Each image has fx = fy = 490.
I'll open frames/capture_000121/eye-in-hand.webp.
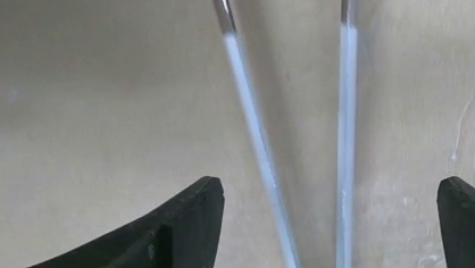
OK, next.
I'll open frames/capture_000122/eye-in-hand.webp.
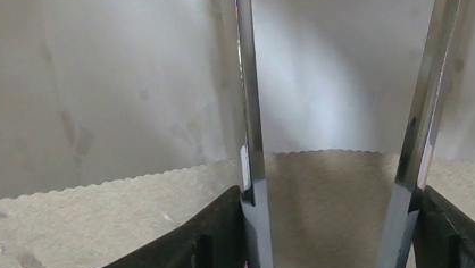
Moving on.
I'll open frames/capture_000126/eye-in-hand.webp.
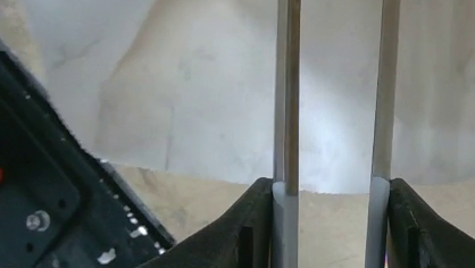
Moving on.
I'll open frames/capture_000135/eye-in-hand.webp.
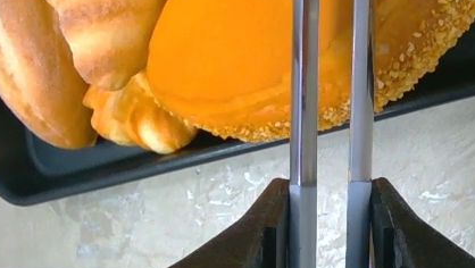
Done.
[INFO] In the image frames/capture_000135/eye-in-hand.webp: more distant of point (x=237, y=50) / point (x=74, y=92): Point (x=74, y=92)
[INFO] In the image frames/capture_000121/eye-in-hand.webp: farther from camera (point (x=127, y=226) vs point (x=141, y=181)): Point (x=141, y=181)
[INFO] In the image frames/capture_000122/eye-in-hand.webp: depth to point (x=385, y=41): 13.3 cm
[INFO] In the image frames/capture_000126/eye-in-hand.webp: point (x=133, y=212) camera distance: 32.1 cm
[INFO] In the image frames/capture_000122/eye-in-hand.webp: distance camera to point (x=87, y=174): 16.2 cm
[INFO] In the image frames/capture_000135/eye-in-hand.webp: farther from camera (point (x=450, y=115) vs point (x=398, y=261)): Point (x=450, y=115)
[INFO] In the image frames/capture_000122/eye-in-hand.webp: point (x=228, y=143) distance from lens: 14.8 cm
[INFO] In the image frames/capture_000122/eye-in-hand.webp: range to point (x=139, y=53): 14.5 cm
